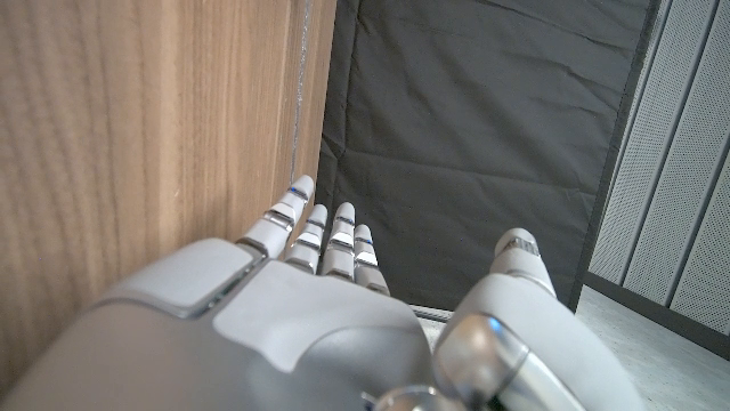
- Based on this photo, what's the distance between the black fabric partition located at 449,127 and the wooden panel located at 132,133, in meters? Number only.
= 0.653
